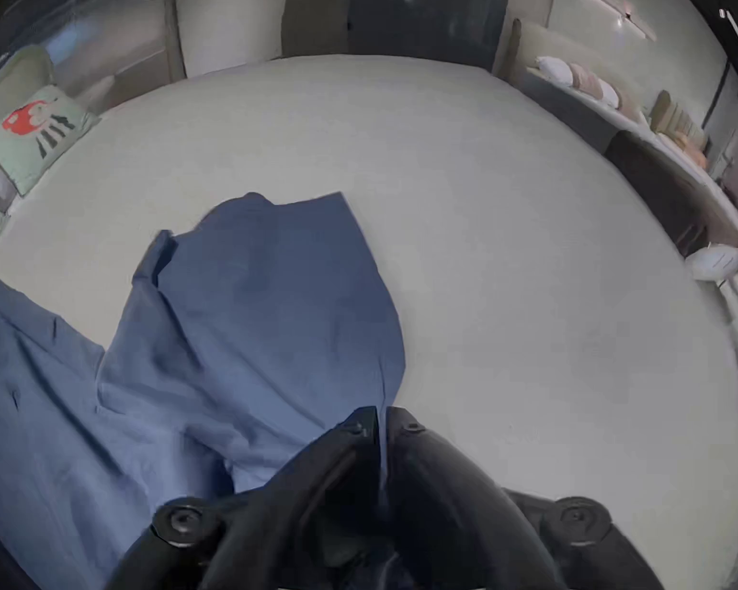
Looking at the spot at pixel <460, 205> and the spot at pixel <457, 392>, the one further back is the spot at pixel <460, 205>.
Looking at the spot at pixel <582, 91> and the spot at pixel <500, 439>, the one further back is the spot at pixel <582, 91>.
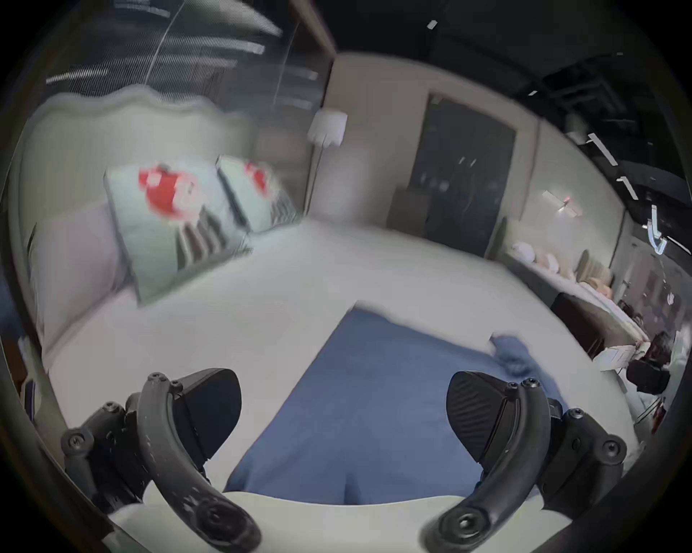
Looking at the spot at pixel <378, 198> and the spot at pixel <323, 449>, the one further back is the spot at pixel <378, 198>.
Looking at the spot at pixel <483, 368> and the spot at pixel <348, 396>, the one further back is the spot at pixel <483, 368>.
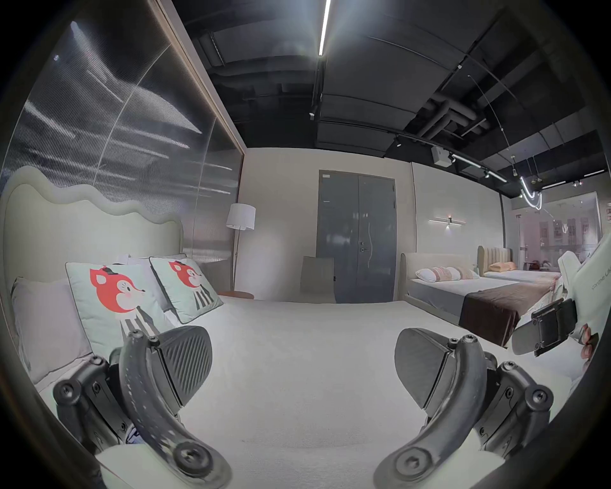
Looking at the spot at pixel <315, 359> and the spot at pixel <396, 288>, the one further back is the spot at pixel <396, 288>.
Looking at the spot at pixel <370, 136> and the spot at pixel <415, 151>, the one further back is the spot at pixel <415, 151>.
